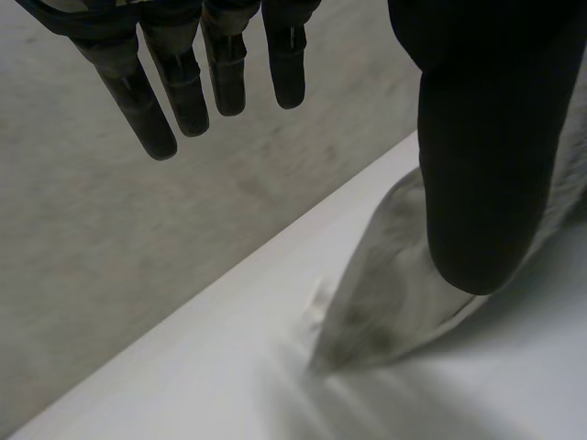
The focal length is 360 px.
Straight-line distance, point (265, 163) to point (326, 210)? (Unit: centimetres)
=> About 14.9 centimetres.
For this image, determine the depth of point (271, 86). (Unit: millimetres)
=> About 695 millimetres.
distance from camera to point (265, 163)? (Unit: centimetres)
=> About 69.9 centimetres.
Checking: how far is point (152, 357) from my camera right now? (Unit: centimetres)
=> About 52.5 centimetres.
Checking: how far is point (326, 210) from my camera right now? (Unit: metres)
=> About 0.675 metres.
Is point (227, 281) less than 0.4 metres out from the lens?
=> No.
